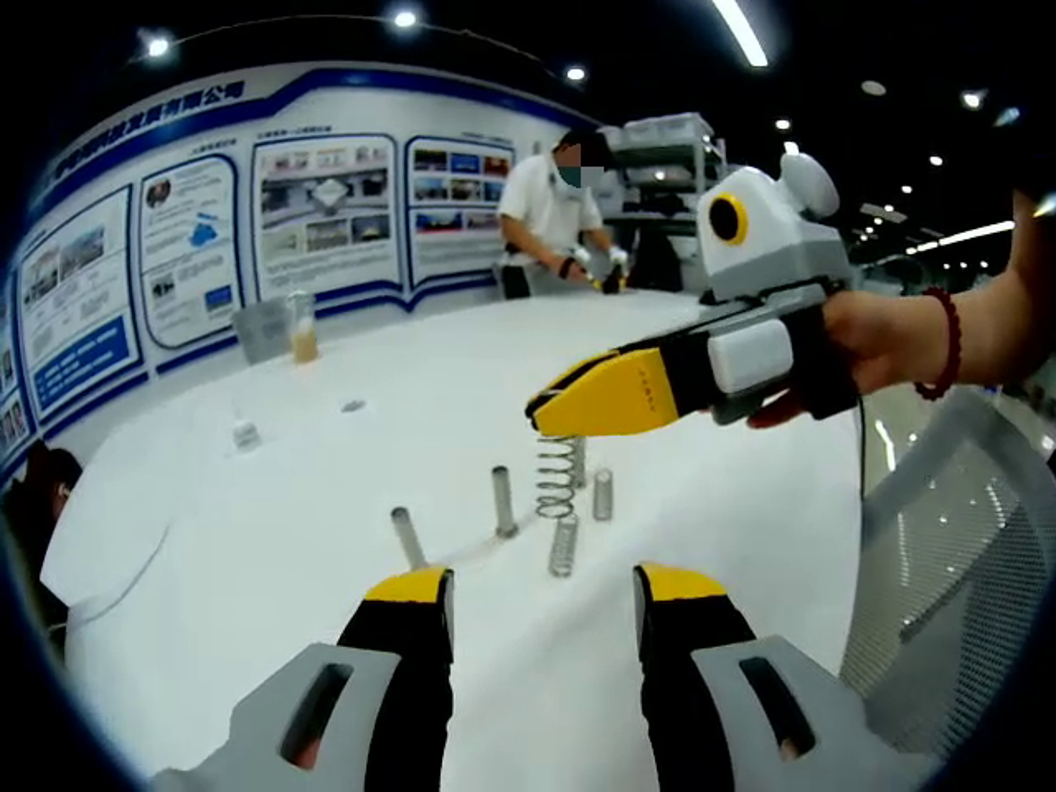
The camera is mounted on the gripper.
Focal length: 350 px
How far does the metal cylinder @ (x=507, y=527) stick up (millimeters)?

56 millimeters

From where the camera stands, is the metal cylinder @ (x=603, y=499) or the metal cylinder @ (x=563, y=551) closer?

The metal cylinder @ (x=563, y=551)

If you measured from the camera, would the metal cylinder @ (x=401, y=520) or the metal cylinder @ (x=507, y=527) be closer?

The metal cylinder @ (x=401, y=520)

